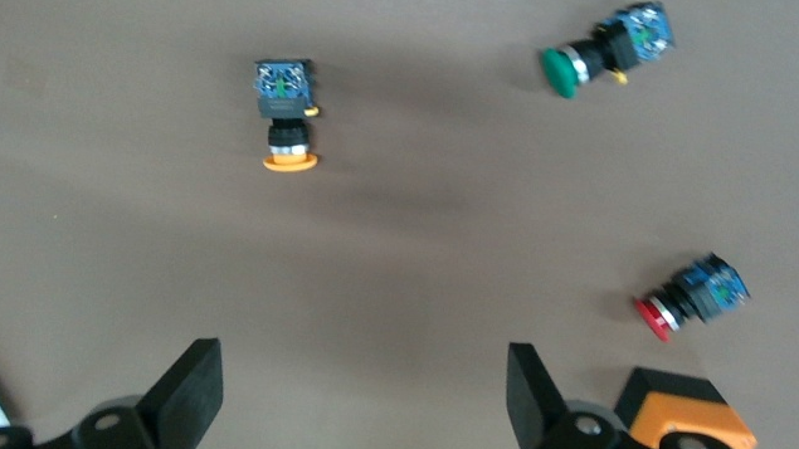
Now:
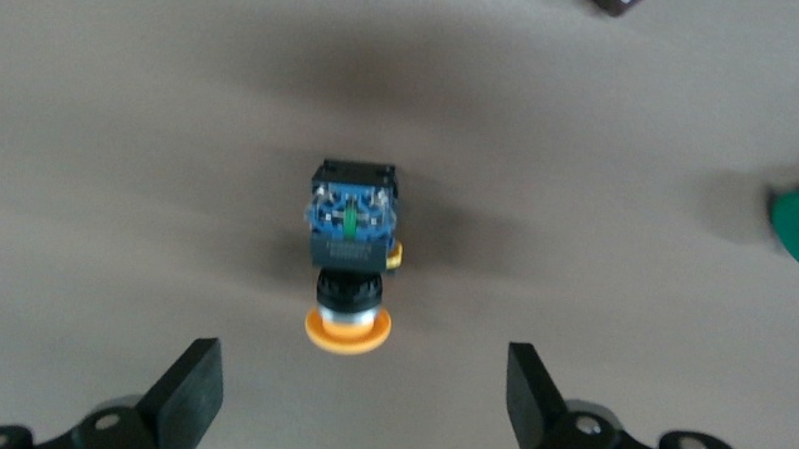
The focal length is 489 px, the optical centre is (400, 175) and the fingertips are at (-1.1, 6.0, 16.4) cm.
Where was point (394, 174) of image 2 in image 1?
[307, 61]
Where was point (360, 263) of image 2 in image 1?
[289, 112]
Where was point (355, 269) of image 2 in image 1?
[287, 117]
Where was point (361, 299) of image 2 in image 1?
[294, 138]
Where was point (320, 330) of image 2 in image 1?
[272, 162]
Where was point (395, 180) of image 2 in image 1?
[308, 66]
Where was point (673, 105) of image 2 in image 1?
[469, 3]
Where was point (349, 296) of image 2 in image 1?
[285, 135]
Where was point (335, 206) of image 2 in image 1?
[271, 78]
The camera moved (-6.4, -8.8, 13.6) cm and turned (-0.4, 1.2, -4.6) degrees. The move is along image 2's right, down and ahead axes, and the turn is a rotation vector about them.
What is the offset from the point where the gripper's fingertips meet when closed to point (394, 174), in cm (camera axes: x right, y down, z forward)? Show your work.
In image 1: (307, 61)
Lens distortion: small
Without the rotation = (307, 61) rotated by (0.4, -1.2, 4.6) degrees = (306, 49)
Disparity in y = 49 - 174 = -125 px
Pixels from centre = 49 - 175 = -126 px
Depth = (focal length · move down - pixels from centre · move ahead) / disparity = (489 · (-8.8) - (-126) · 13.6) / (-125) = (-4303.2 - (-1713.6)) / (-125) = -2589.6 / (-125) = 20.7 cm
Right of the camera = (x - centre x) · depth / focal length = (394 - 400) · 20.7 / 489 = -0.3 cm
Down from the camera = (y - centre y) · depth / focal length = (174 - 175) · 20.7 / 489 = 0.0 cm
From the fingertips = (right, down, depth) - fingertips = (-0.3, 0.0, 20.7) - (-1.1, 6.0, 16.4) = (0.8, -6.0, 4.3) cm
Would closing now pinch that exact spot? no
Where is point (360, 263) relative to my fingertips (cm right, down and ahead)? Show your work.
In image 1: (289, 112)
Lens distortion: small
Without the rotation = (289, 112) rotated by (0.4, -1.2, 4.6) degrees = (284, 99)
Disparity in y = 99 - 263 = -164 px
Pixels from centre = 99 - 175 = -76 px
Depth = (focal length · move down - pixels from centre · move ahead) / disparity = (489 · (-8.8) - (-76) · 13.6) / (-164) = (-4303.2 - (-1033.6)) / (-164) = -3269.6 / (-164) = 19.9 cm
Right of the camera = (x - centre x) · depth / focal length = (360 - 400) · 19.9 / 489 = -1.6 cm
Down from the camera = (y - centre y) · depth / focal length = (263 - 175) · 19.9 / 489 = 3.6 cm
From the fingertips = (right, down, depth) - fingertips = (-1.6, 3.6, 19.9) - (-1.1, 6.0, 16.4) = (-0.5, -2.4, 3.5) cm
Would closing now pinch that exact spot? no
